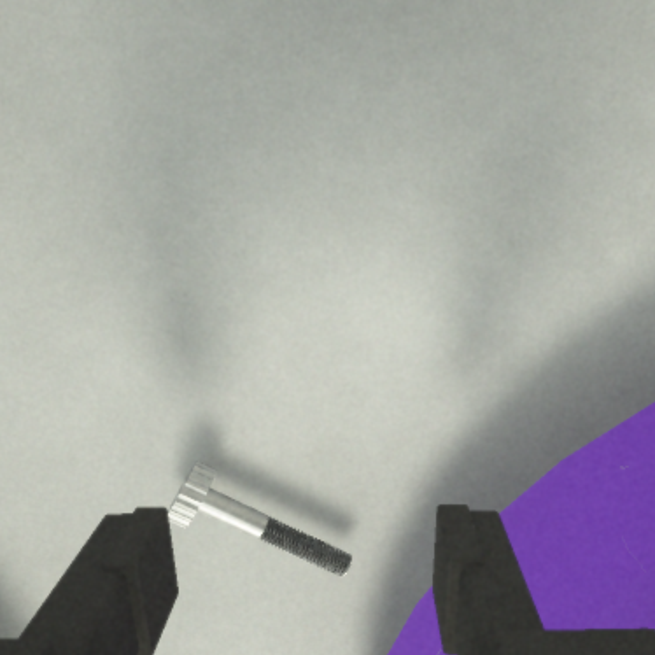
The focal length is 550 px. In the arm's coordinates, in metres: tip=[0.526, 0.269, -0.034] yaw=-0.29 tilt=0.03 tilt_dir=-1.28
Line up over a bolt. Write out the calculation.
Bolt: at (251, 521)
Spot straight below the gripper: (314, 458)
Offset right in the picture: about -0.014 m
Offset up in the picture: about -0.010 m
Picture right, in the arm's axes = (cos(yaw), sin(yaw)) = (cos(-0.29), sin(-0.29)) = (0.958, -0.286)
Picture up, in the arm's axes = (-sin(yaw), cos(yaw)) = (0.286, 0.958)
Move = offset right * picture right + offset up * picture up = -0.014 * (0.958, -0.286) + (-0.010) * (0.286, 0.958) = (-0.016, -0.006) m
New position = tip + move = (0.526, 0.269) + (-0.016, -0.006) = (0.510, 0.263) m
Length of the move = sqrt((-0.016)^2 + (-0.006)^2) = 0.017 m
Lined up before moving (within 0.02 m)? 0.017 < 0.02, so yes
